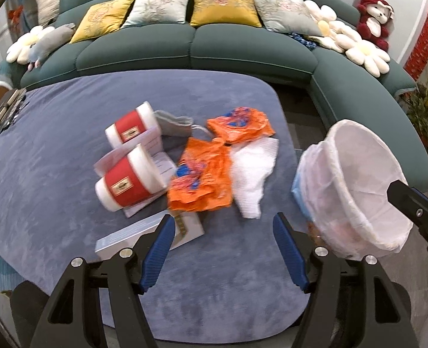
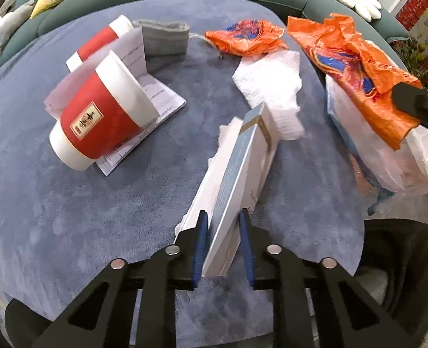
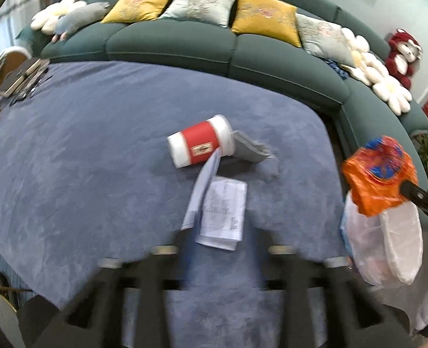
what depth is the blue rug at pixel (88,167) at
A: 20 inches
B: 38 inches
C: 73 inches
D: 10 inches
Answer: D
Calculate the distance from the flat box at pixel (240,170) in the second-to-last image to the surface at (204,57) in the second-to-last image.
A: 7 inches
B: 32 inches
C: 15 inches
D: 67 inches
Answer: A
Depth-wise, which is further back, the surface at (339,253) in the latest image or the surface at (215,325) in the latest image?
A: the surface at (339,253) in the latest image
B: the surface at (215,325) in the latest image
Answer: A
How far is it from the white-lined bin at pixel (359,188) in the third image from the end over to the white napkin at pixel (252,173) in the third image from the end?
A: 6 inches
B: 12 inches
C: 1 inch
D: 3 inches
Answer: B
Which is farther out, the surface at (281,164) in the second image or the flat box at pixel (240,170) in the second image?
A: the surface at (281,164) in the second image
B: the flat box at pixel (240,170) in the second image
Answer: A
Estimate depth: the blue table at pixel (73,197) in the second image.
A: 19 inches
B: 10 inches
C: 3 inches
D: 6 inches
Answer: D
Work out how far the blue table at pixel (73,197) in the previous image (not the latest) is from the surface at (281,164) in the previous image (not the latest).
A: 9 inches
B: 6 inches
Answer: A
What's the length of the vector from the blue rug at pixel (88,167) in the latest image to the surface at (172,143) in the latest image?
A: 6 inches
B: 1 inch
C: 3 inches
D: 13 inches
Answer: A
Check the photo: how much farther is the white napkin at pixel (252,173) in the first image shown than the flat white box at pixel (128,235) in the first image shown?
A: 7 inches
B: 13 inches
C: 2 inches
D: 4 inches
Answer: D
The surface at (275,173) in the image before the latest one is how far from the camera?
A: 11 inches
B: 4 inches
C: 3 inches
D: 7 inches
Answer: D
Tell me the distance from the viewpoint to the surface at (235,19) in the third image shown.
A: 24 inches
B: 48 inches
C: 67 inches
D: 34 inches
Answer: D
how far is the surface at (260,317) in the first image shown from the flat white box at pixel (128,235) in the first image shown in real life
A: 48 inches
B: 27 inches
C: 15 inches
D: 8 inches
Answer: D
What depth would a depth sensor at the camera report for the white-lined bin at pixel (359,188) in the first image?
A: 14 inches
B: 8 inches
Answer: A
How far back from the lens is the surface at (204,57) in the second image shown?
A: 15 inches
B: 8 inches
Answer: B
